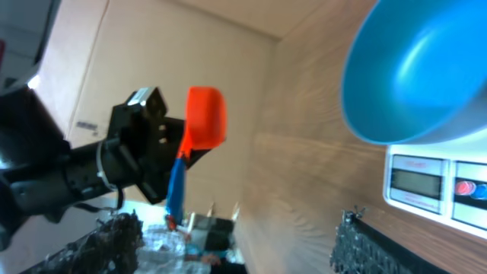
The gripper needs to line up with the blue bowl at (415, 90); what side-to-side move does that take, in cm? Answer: 19.1 cm right
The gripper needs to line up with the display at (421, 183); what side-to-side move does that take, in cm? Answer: 19.0 cm right
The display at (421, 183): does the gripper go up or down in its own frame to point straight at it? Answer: Down
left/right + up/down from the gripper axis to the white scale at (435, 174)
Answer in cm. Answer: 19.4 cm right and 6.7 cm down
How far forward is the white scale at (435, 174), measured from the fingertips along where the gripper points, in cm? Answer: About 13.7 cm
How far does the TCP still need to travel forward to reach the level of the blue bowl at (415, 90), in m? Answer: About 0.198 m
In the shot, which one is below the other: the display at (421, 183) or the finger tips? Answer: The finger tips
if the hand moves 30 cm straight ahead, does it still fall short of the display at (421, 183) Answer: Nope
